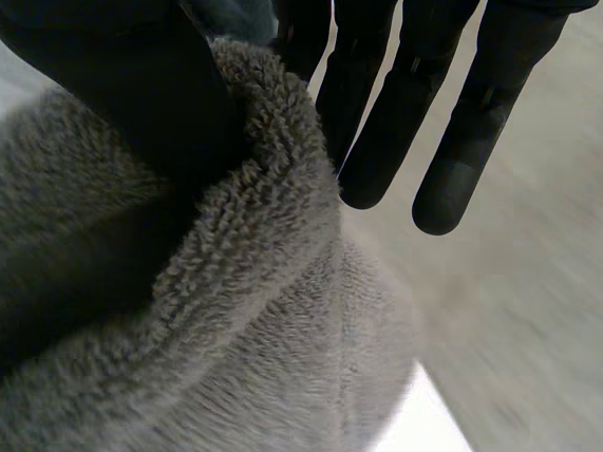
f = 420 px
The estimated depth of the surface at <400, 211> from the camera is 0.704 meters.
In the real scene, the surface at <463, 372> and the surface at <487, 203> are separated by 0.261 meters, point to point.
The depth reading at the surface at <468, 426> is 0.617 meters.
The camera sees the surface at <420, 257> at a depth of 0.676 meters.
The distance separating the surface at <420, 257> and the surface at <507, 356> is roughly 0.190 meters.
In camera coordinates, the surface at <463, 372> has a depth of 0.628 meters.
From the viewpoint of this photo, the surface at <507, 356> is 0.600 meters away.
